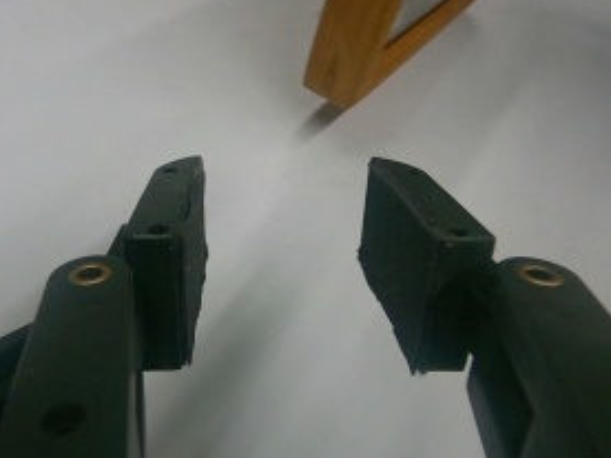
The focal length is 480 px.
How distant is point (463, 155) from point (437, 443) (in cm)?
12.4

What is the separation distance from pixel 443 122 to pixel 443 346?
0.16 metres

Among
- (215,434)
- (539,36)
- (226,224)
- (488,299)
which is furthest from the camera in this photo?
(539,36)

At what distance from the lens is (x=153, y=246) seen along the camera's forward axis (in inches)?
2.97

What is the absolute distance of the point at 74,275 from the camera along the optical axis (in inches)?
2.81

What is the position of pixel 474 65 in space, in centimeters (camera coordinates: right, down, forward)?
(9.0, -8.9, 26.8)

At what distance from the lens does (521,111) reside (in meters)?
0.25

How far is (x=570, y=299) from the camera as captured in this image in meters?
0.07

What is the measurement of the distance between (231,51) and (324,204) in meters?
0.08

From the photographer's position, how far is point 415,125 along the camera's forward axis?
216 millimetres

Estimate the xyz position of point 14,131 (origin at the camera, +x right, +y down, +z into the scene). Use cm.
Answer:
(-9.0, -3.0, 13.9)

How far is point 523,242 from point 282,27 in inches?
5.56

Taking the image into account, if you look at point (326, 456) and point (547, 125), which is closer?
point (326, 456)

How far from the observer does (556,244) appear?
7.96 inches

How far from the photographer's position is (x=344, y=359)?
0.14 metres

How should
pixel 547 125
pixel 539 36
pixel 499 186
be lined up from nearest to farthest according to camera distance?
pixel 499 186, pixel 547 125, pixel 539 36

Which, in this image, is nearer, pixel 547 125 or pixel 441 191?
pixel 441 191

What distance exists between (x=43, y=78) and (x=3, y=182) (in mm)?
47

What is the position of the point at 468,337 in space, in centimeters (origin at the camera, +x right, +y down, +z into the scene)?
(2.7, 1.8, 8.5)

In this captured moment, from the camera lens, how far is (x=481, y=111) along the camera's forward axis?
24.1 cm

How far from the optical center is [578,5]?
381 mm

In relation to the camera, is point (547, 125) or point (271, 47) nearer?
point (271, 47)

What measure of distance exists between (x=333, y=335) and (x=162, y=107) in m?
0.10
